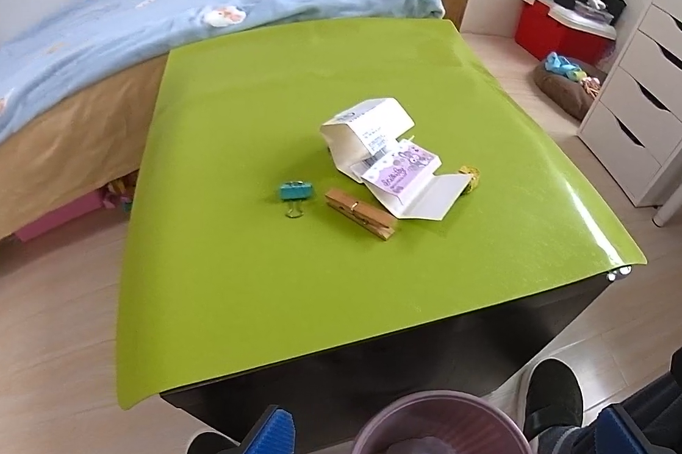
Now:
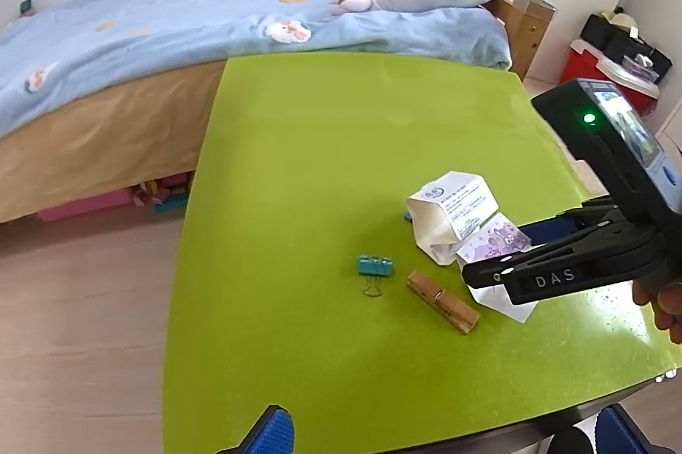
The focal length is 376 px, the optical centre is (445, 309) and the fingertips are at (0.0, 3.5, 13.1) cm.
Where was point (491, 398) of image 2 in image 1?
[414, 296]
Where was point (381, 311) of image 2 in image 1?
[302, 229]
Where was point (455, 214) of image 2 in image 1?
[366, 131]
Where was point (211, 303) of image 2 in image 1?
[153, 253]
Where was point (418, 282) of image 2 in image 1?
[335, 197]
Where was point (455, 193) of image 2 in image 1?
[365, 113]
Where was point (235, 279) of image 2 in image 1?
[172, 228]
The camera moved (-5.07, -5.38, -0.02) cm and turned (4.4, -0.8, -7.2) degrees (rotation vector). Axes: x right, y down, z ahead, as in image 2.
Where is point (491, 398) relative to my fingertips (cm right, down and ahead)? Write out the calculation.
In image 1: (414, 296)
Lens distortion: small
Without the rotation = (414, 296) rotated by (-4.4, 0.8, 7.2) degrees = (419, 321)
Shift in y = 321 - 398 = -77 px
Pixels from centre = 321 - 309 = 12 px
Depth = (focal length * move down - pixels from centre * move ahead) / shift = (376 * (-5.38) - 12 * (-0.02)) / (-77) = (-2022.88 - (-0.24)) / (-77) = -2022.64 / (-77) = 26.3 cm
Right of the camera: about 3.3 cm
Down from the camera: about 6.4 cm
From the fingertips = (right, down, depth) - fingertips = (3.3, 6.4, 26.3) - (0.0, 3.5, 13.1) = (3.3, 2.9, 13.2) cm
Between the fingers? no
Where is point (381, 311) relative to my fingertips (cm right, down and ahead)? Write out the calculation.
In image 1: (302, 229)
Lens distortion: too large to triangulate
Depth by eye: about 26.9 cm
Right of the camera = (x - centre x) * depth / focal length = (381 - 445) * 26.9 / 376 = -4.6 cm
Down from the camera = (y - centre y) * depth / focal length = (311 - 309) * 26.9 / 376 = 0.1 cm
From the fingertips = (right, down, depth) - fingertips = (-4.6, 0.1, 26.9) - (0.0, 3.5, 13.1) = (-4.6, -3.4, 13.8) cm
Between the fingers? no
